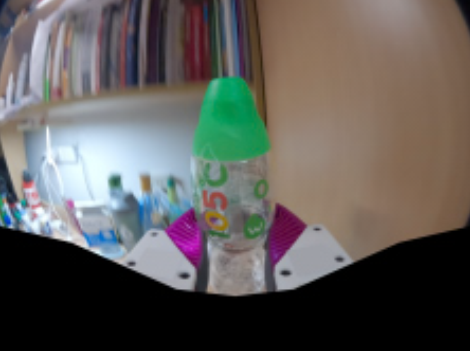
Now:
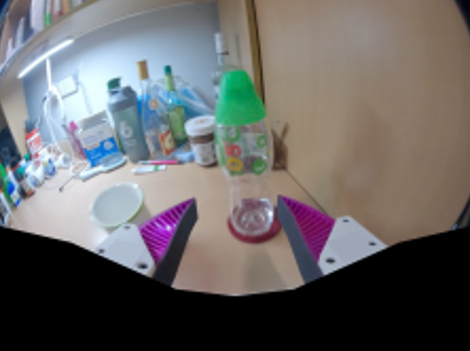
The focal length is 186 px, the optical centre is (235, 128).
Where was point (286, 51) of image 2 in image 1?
[294, 201]
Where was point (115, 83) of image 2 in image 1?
[116, 182]
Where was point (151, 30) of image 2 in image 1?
[155, 123]
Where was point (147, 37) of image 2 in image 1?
[151, 129]
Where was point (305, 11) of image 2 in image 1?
[321, 174]
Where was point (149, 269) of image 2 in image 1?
on the gripper
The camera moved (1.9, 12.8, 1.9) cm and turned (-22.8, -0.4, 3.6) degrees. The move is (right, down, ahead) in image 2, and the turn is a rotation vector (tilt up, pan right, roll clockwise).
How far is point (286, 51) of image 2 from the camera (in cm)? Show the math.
In image 1: (294, 201)
Lens distortion: too large to triangulate
Depth ~ 29.1 cm
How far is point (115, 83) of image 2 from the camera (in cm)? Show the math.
In image 1: (116, 182)
Lens distortion: too large to triangulate
Depth ~ 47.0 cm
